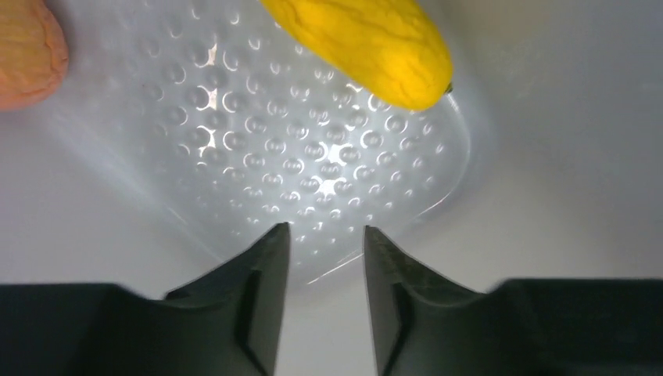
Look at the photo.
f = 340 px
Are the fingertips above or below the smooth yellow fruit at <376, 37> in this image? below
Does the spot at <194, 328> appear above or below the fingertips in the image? below
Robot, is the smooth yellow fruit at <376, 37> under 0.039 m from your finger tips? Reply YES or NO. NO
